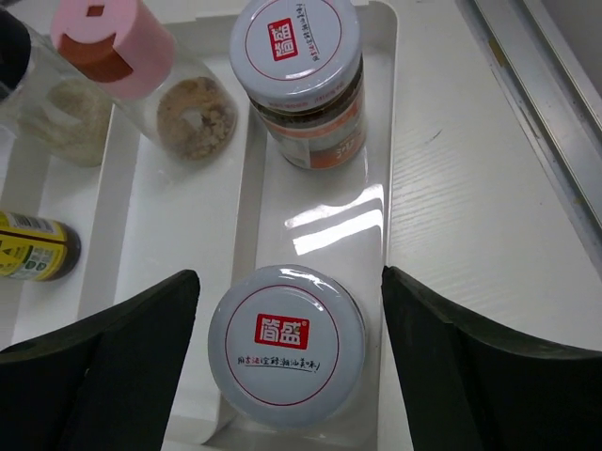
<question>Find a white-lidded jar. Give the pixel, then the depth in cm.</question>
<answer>287,343, 13.6 cm</answer>
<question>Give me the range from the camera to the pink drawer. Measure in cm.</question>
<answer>I can't tell, because I don't see any pink drawer.</answer>
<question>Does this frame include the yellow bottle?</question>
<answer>Yes</answer>
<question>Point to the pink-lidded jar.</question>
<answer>142,75</answer>
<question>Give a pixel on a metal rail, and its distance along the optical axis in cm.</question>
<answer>536,103, 24.4 cm</answer>
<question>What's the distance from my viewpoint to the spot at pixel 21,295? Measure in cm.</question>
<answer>About 27.2 cm</answer>
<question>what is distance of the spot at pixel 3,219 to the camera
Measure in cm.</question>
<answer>About 21.8 cm</answer>
